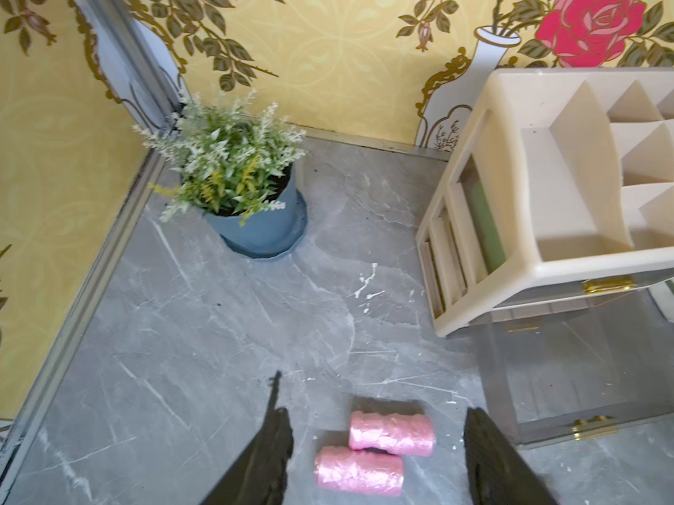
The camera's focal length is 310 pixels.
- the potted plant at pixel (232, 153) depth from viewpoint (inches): 12.5
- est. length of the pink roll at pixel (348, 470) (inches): 3.9
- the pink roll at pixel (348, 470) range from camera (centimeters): 34.4
